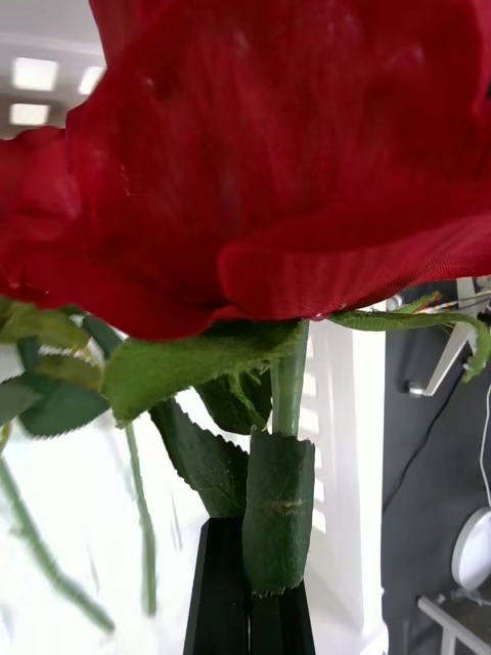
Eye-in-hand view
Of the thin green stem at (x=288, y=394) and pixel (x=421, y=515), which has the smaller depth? thin green stem at (x=288, y=394)
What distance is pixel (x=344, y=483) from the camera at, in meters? 0.243
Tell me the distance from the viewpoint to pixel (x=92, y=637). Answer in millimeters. 265
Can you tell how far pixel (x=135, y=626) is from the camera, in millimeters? 275
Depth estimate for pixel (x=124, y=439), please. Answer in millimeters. 259
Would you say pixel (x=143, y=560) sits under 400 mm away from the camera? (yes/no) Yes
